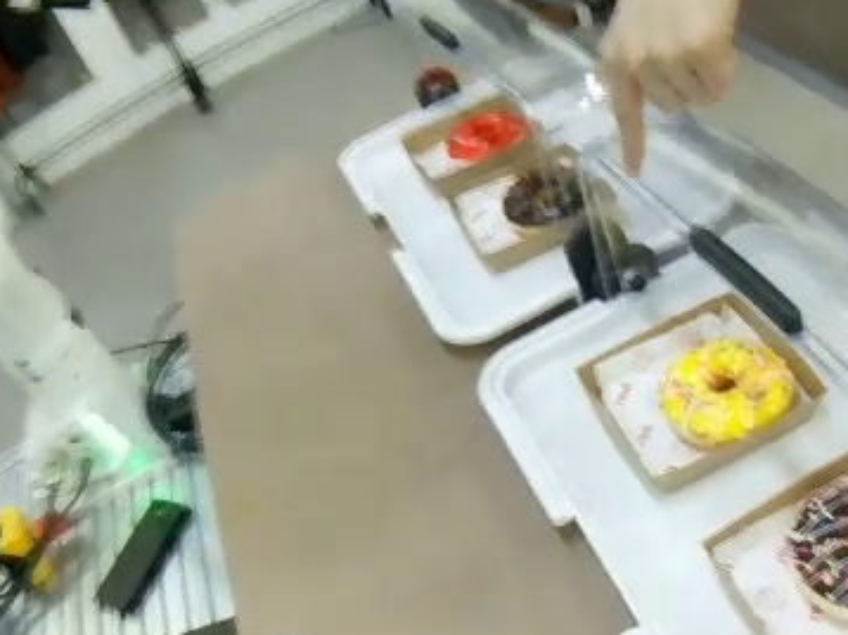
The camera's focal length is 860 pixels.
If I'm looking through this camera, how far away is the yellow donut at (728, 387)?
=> 599 mm.
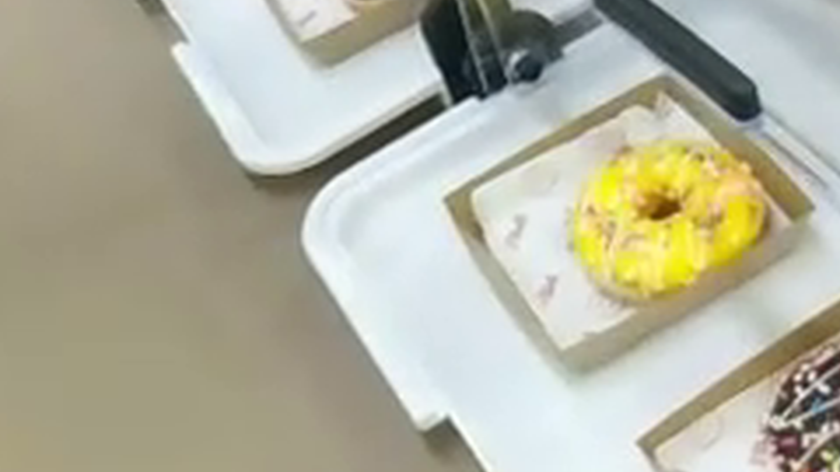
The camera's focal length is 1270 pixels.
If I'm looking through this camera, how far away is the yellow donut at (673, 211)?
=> 606 mm.
